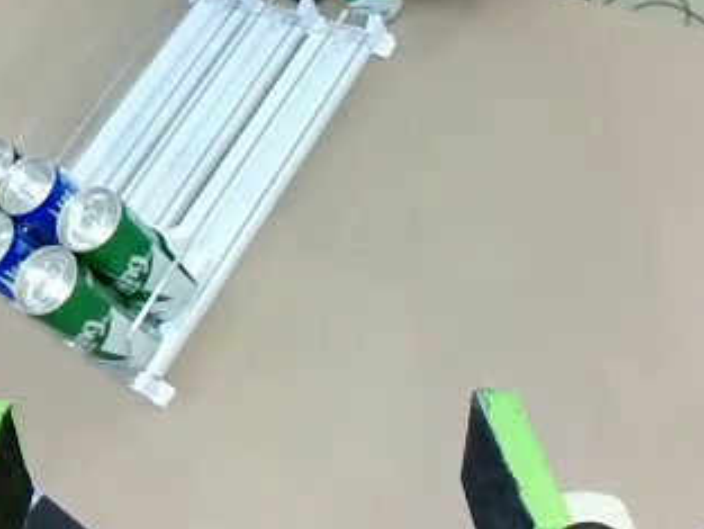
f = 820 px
> Planning a pinch grasp on the green can at (x=113, y=241): how wide is it?
5.1 centimeters
> Work out how far the blue can at (x=32, y=192) is from the camera's viewpoint.
59.6 centimeters
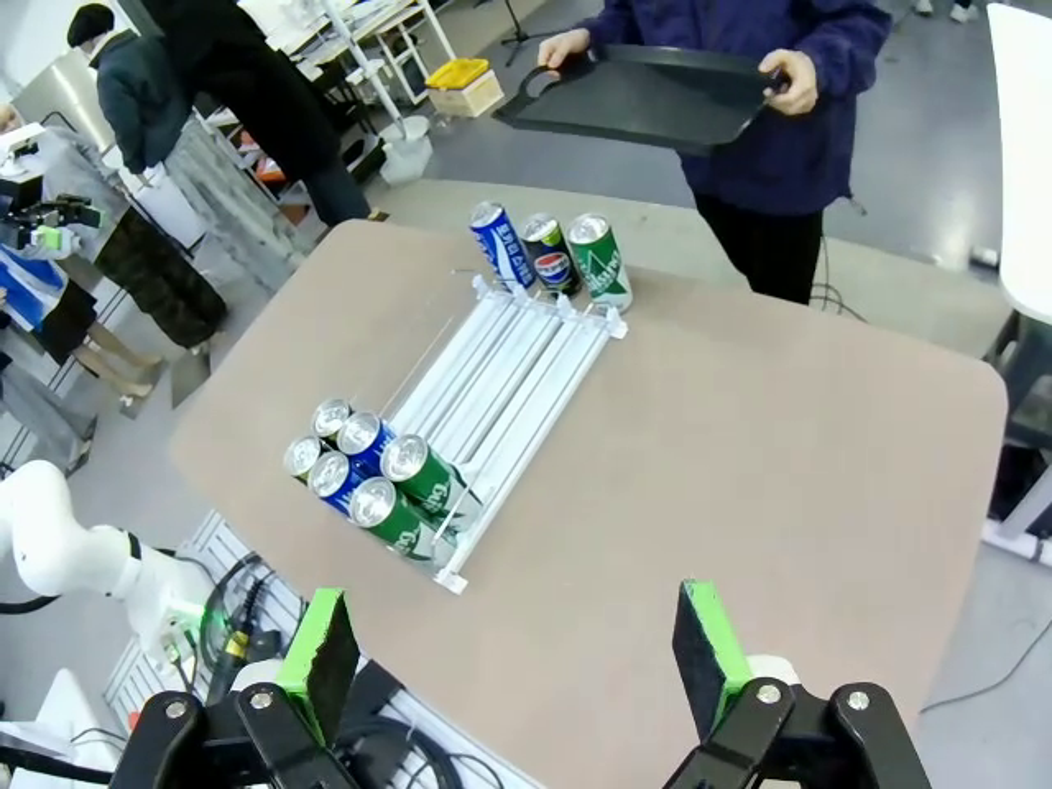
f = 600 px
> Work out how far the blue can at (x=364, y=436) is from the camera's viewpoint.
59.9 centimeters
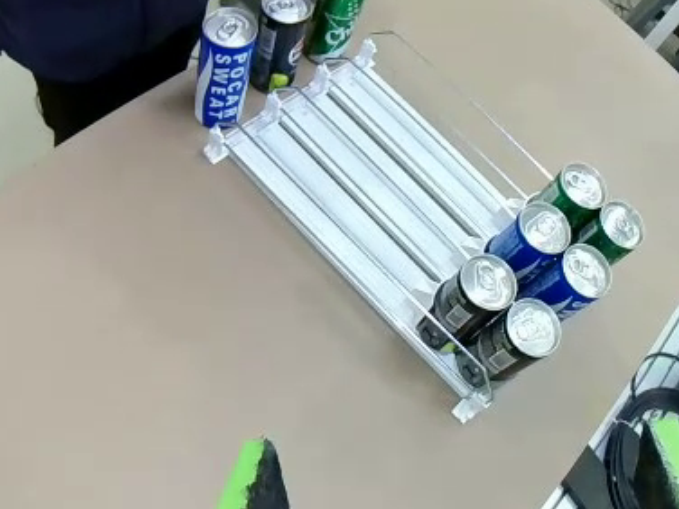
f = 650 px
> Work out how far the blue can at (x=533, y=240) is from the camera's viewpoint.
55.7 centimeters
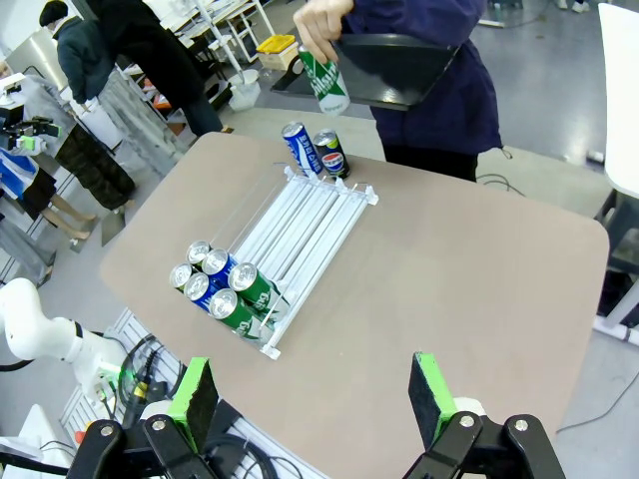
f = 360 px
> Work out how far the blue Pocari Sweat can at (x=218, y=263) is from the camera's viewpoint.
59.7 centimeters
